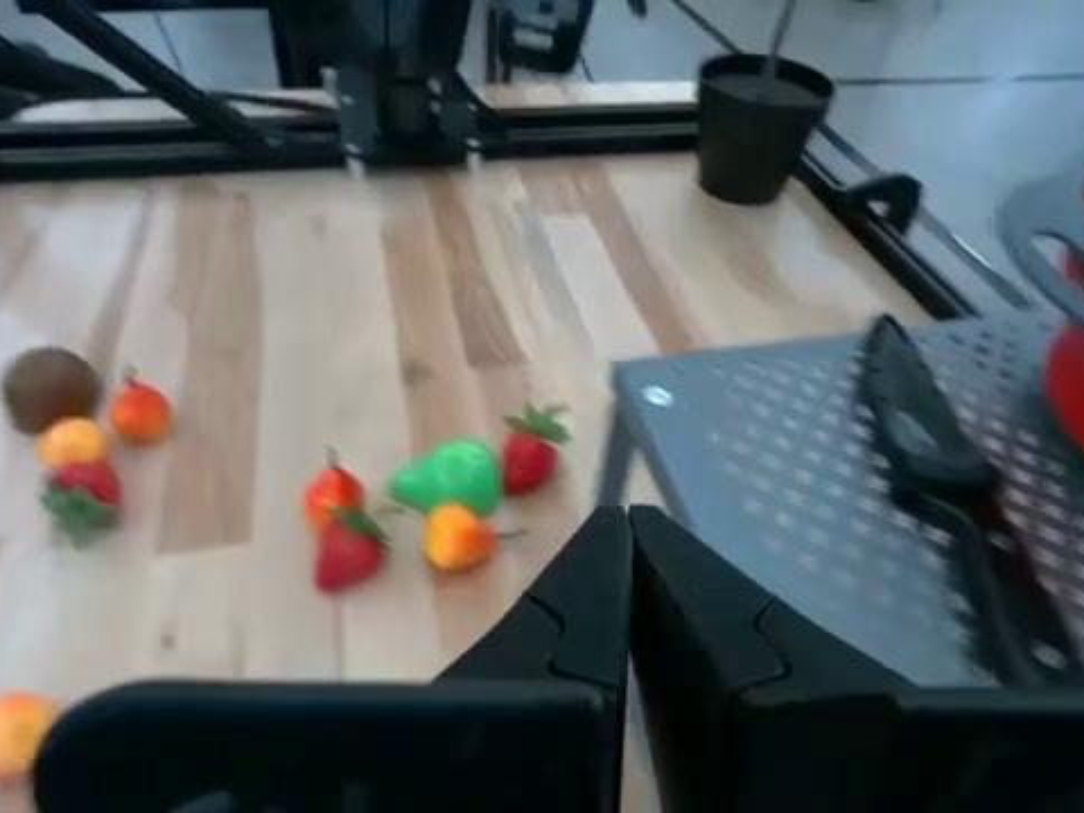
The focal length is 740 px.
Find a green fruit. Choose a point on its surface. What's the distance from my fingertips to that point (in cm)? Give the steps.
Where the fingertips would meet: at (630, 535), depth ≈ 10.9 cm
Green fruit: at (455, 475), depth ≈ 39.4 cm
Forward = object depth − fingertip depth = 39.4 − 10.9 = 28.5 cm
Right of the fingertips ≈ -6.6 cm
Down from the fingertips ≈ 1.6 cm
Distance = √(forward² + right² + down²) = √(28.5² + (-6.6)² + 1.6²) = 29.3 cm
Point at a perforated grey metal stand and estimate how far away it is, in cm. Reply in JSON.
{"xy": [746, 427], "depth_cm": 26.8}
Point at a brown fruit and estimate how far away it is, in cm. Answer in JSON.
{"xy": [48, 382], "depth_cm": 40.7}
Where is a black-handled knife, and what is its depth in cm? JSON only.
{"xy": [942, 473], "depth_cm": 23.8}
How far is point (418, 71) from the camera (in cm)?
63.3
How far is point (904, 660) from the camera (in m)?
0.20
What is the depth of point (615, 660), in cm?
6.3
